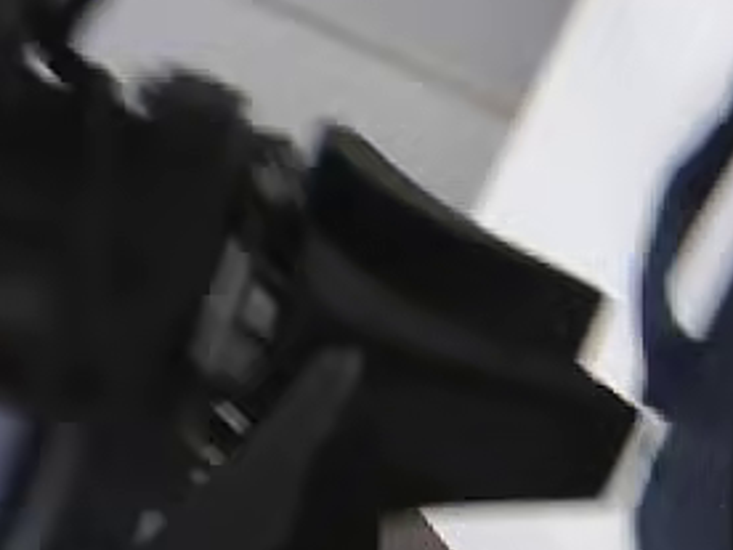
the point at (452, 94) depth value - 1180 mm
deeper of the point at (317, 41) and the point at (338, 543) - the point at (317, 41)
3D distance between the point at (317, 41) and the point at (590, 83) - 445 mm
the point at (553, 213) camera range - 727 mm
